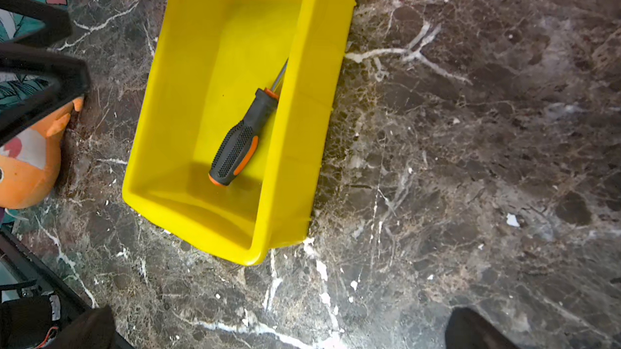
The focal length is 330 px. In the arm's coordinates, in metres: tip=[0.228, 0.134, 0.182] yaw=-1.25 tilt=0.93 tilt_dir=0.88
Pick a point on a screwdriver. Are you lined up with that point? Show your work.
Screwdriver: pixel (240, 143)
Spot straight below the gripper: (417, 271)
Offset right in the image ~ -0.132 m
Offset up in the image ~ 0.097 m
Image right, in the arm's axes = (cos(yaw), sin(yaw)) = (cos(-1.25), sin(-1.25)) = (0.315, -0.949)
Image up, in the arm's axes = (-sin(yaw), cos(yaw)) = (0.949, 0.315)
Move = offset right * image right + offset up * image up = -0.132 * (0.315, -0.949) + 0.097 * (0.949, 0.315) = (0.050, 0.156) m
New position = tip + move = (0.228, 0.134) + (0.050, 0.156) = (0.278, 0.290) m
Length of the move = sqrt(0.050**2 + 0.156**2) = 0.164 m
Lined up (within 0.02 m)? 0.164 >= 0.02, so no
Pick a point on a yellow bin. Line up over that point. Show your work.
Yellow bin: pixel (259, 6)
Spot straight below the gripper: (417, 271)
Offset right in the image ~ -0.125 m
Offset up in the image ~ 0.239 m
Image right, in the arm's axes = (cos(yaw), sin(yaw)) = (cos(-1.25), sin(-1.25)) = (0.315, -0.949)
Image up, in the arm's axes = (-sin(yaw), cos(yaw)) = (0.949, 0.315)
Move = offset right * image right + offset up * image up = -0.125 * (0.315, -0.949) + 0.239 * (0.949, 0.315) = (0.187, 0.194) m
New position = tip + move = (0.228, 0.134) + (0.187, 0.194) = (0.415, 0.328) m
Length of the move = sqrt(0.187**2 + 0.194**2) = 0.269 m
Lined up to begin with (within 0.02 m)? 0.269 >= 0.02, so no
